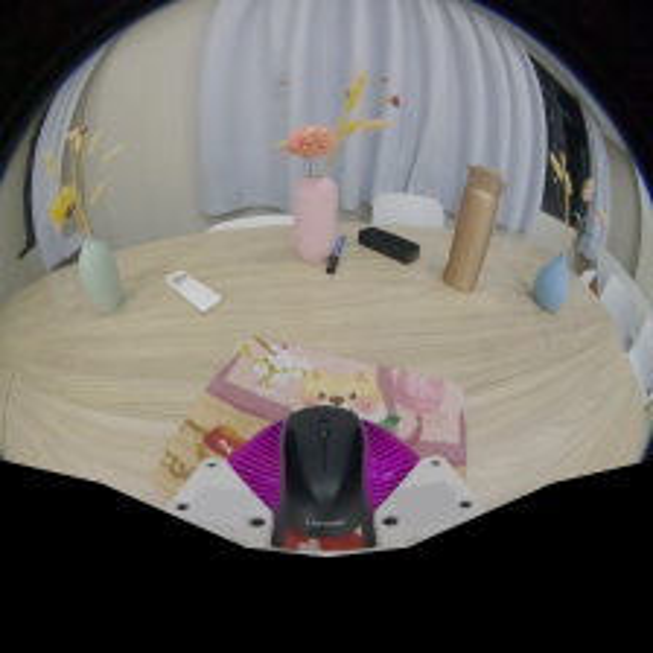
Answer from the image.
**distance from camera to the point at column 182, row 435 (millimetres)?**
around 190 millimetres

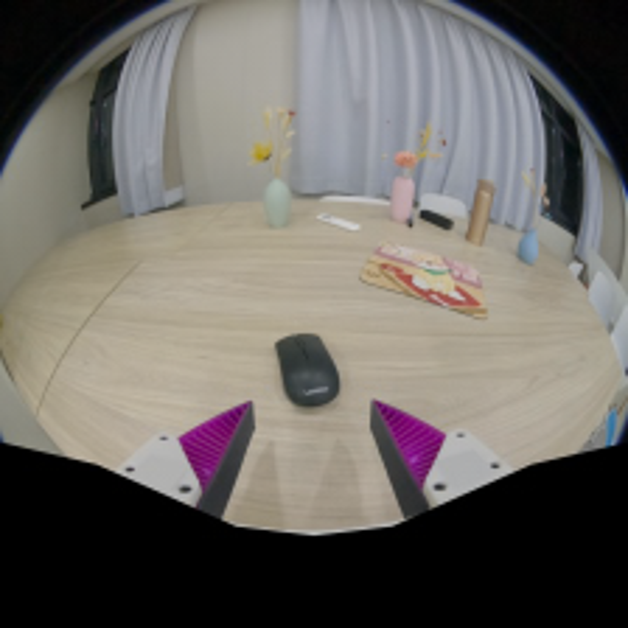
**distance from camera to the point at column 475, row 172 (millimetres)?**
around 1042 millimetres

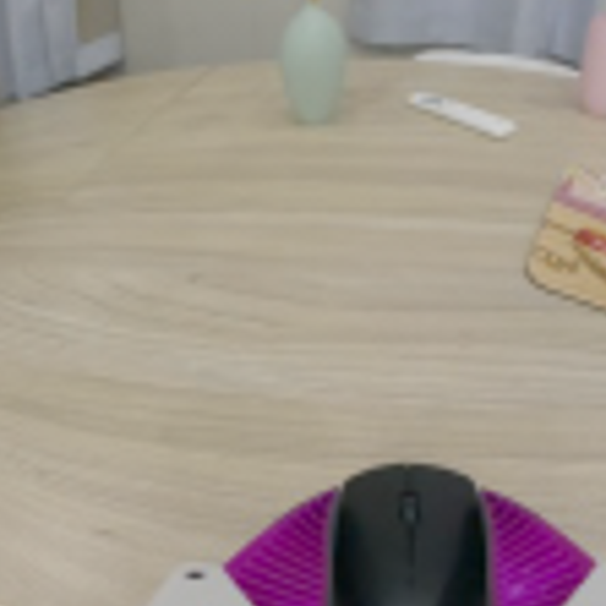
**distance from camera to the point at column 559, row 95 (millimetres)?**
around 581 millimetres

